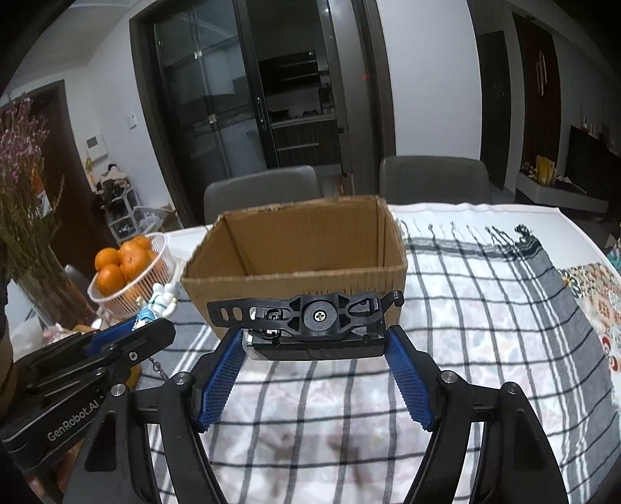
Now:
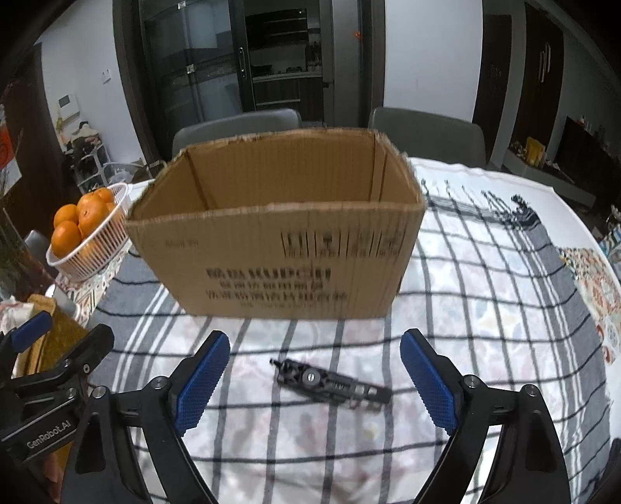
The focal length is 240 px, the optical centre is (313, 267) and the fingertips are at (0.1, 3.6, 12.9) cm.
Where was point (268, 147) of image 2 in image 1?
[291, 215]
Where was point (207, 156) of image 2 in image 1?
[241, 222]
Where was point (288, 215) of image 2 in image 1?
[307, 279]
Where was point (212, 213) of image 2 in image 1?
[254, 277]
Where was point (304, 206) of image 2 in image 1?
[318, 273]
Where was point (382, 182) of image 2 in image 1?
[384, 240]
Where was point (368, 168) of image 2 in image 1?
[374, 227]
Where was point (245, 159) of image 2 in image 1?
[273, 224]
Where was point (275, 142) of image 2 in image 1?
[297, 211]
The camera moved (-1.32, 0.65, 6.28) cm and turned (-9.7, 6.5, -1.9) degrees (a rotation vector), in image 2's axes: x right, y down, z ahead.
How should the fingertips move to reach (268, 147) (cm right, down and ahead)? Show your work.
Match in image 1: (291, 215)
Lens distortion: too large to triangulate
Depth by eye ≈ 24.0 cm
Right of the camera ≈ -5.0 cm
Down from the camera ≈ -13.3 cm
From the fingertips = (right, down, depth) − fingertips = (-5.0, -13.3, 24.0) − (0.1, 3.6, 12.9) = (-5.1, -16.9, 11.1) cm
Between the fingers? no
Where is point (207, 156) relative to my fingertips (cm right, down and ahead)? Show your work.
Match in image 1: (241, 222)
Lens distortion: too large to triangulate
Depth by eye ≈ 24.4 cm
Right of the camera ≈ -12.7 cm
Down from the camera ≈ -13.2 cm
From the fingertips = (right, down, depth) − fingertips = (-12.7, -13.2, 24.4) − (0.1, 3.6, 12.9) = (-12.8, -16.8, 11.5) cm
Between the fingers? no
